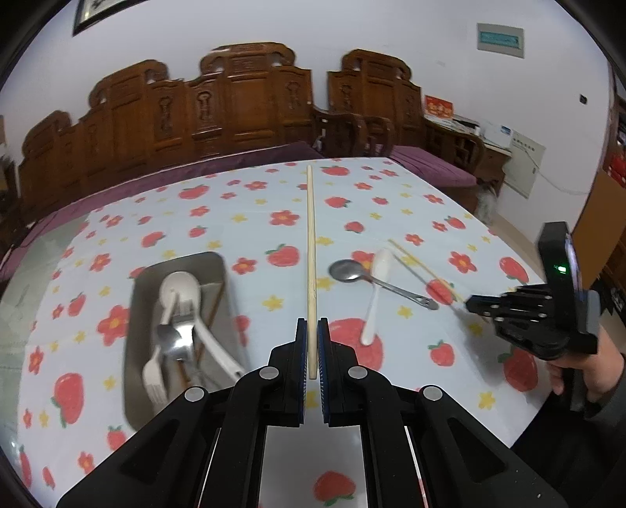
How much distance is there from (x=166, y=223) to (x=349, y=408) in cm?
49.6

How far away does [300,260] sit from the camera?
35.4 cm

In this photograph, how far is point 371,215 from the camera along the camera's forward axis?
17.93 inches

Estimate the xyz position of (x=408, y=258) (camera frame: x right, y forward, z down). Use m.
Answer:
(0.155, 0.367, -0.012)

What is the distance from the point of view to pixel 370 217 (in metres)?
0.450

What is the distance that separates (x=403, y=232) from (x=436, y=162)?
0.986 m

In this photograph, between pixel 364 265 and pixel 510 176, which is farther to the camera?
pixel 510 176

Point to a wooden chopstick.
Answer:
[311, 242]

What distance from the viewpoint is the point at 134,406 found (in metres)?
0.145

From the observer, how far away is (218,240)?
383 mm

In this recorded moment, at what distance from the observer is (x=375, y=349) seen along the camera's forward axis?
0.817 feet

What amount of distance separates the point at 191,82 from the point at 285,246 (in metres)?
1.206

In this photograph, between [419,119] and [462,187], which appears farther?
[419,119]

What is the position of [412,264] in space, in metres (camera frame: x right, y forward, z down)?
(0.157, 0.355, -0.002)

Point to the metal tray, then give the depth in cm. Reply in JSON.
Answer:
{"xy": [137, 297], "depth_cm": 23.1}

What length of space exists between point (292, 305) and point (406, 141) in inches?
60.93

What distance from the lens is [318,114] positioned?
1045 millimetres

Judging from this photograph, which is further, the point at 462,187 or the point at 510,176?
the point at 510,176

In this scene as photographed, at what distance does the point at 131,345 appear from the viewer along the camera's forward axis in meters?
0.185
